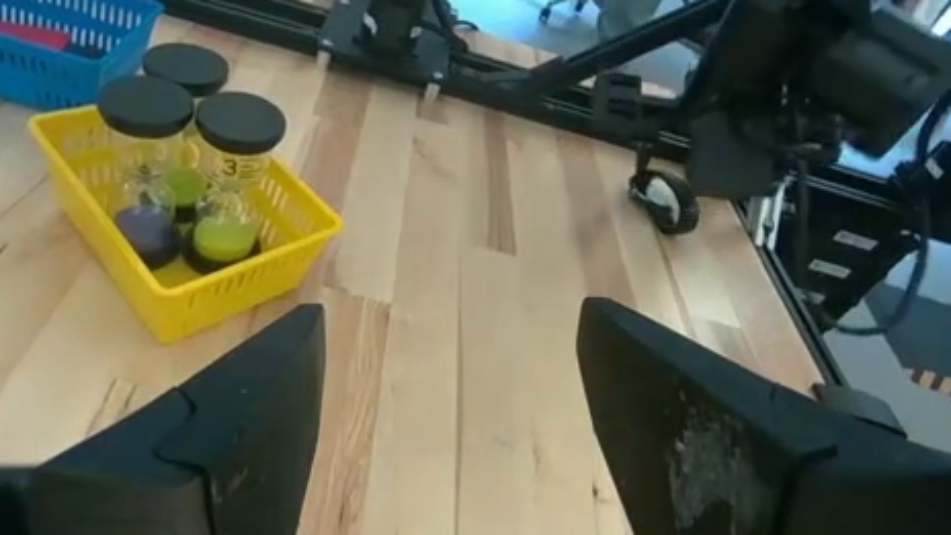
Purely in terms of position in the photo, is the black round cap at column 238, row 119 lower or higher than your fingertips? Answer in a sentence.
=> In the photo, the black round cap at column 238, row 119 appears higher than the fingertips.
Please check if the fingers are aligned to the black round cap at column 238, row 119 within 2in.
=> no
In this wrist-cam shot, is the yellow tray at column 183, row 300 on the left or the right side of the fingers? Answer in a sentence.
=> Aligning the TCP with the yellow tray at column 183, row 300 requires a shift to the left.
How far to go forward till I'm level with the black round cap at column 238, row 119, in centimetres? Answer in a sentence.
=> The approach depth from the fingertips to the black round cap at column 238, row 119 is about 24.0cm.
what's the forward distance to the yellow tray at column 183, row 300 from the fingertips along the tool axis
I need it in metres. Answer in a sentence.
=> Looking down the gripper's axis, the fingertips are behind the yellow tray at column 183, row 300 by 0.187m.
